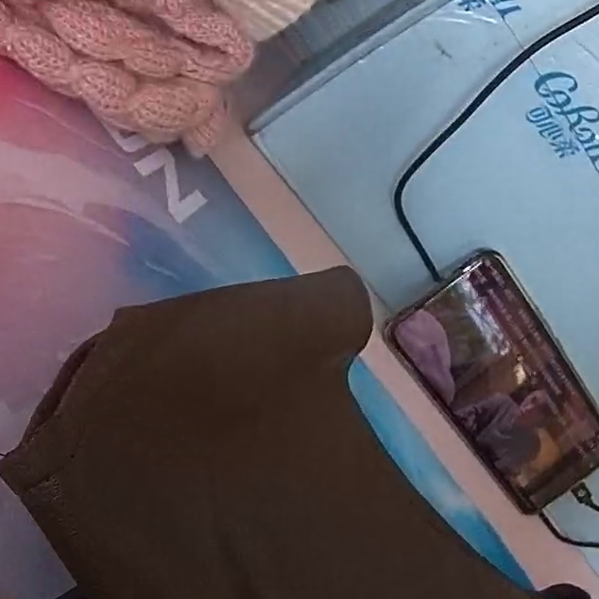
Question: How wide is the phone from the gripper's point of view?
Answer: 7.3 cm

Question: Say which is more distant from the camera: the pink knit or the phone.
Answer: The phone

